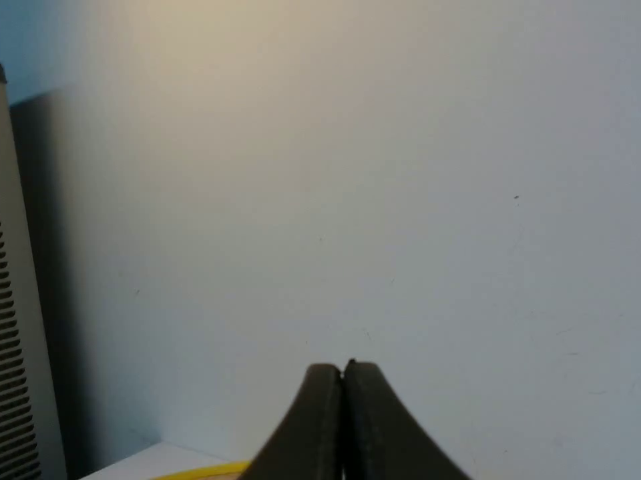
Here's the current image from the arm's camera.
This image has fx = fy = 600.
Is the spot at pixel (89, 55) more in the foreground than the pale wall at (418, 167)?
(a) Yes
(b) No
b
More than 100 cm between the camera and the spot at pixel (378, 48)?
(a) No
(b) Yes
a
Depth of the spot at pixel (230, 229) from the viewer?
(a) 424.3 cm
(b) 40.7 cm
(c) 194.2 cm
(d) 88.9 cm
d
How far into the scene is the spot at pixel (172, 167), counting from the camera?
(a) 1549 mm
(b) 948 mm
b
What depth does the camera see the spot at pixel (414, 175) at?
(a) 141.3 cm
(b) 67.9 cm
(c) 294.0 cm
b
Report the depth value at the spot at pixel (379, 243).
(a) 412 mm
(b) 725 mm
b
